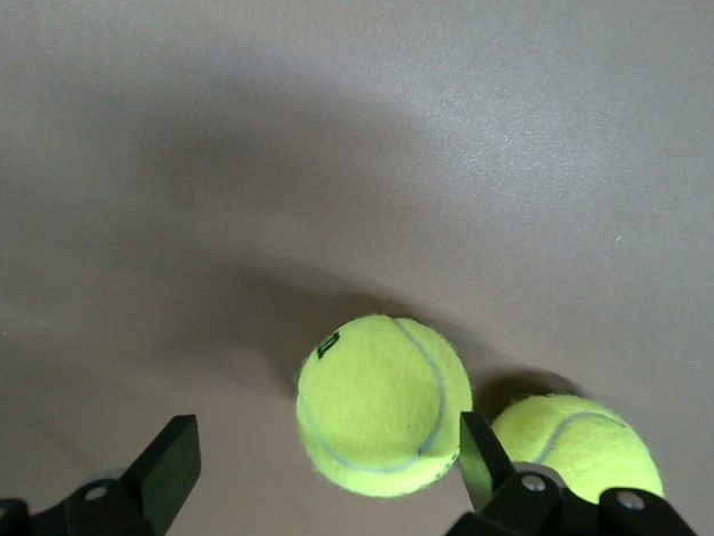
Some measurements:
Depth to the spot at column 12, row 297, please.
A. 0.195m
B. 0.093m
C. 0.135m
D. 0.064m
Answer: A
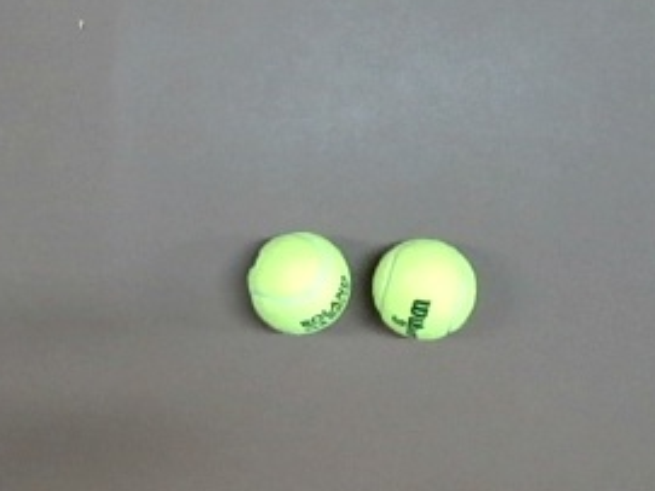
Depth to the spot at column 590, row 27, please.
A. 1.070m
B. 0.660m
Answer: B
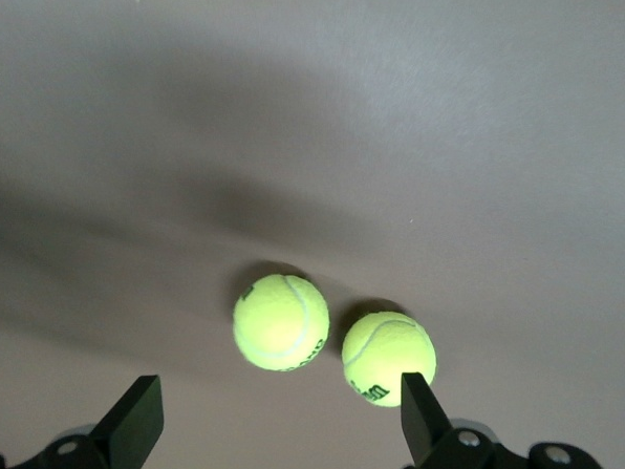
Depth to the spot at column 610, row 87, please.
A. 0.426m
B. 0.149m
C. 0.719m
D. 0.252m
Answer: D
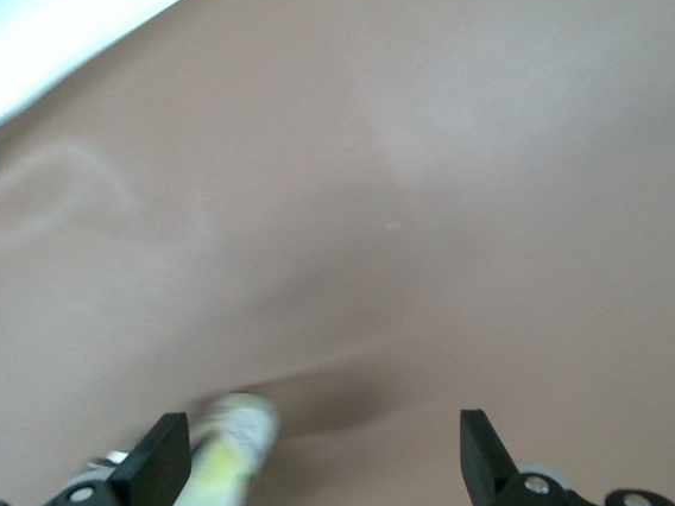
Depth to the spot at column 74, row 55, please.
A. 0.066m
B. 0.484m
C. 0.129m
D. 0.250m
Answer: B
